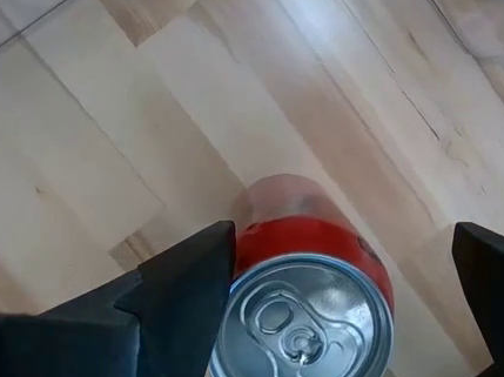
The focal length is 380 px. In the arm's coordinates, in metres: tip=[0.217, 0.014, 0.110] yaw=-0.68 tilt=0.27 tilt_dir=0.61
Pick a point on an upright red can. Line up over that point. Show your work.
Upright red can: pixel (306, 301)
Where the gripper would land: (345, 237)
Offset right in the picture ~ -0.012 m
Offset up in the picture ~ -0.016 m
Picture right, in the arm's axes = (cos(yaw), sin(yaw)) = (cos(-0.68), sin(-0.68)) = (0.778, -0.629)
Picture up, in the arm's axes = (-sin(yaw), cos(yaw)) = (0.629, 0.778)
Move = offset right * picture right + offset up * picture up = -0.012 * (0.778, -0.629) + (-0.016) * (0.629, 0.778) = (-0.019, -0.005) m
Goal = tip + move = (0.217, 0.014) + (-0.019, -0.005) = (0.198, 0.009) m
Length of the move = sqrt((-0.019)**2 + (-0.005)**2) = 0.01965 m
Lined up before moving (within 0.02 m)? 0.01965 < 0.02, so yes
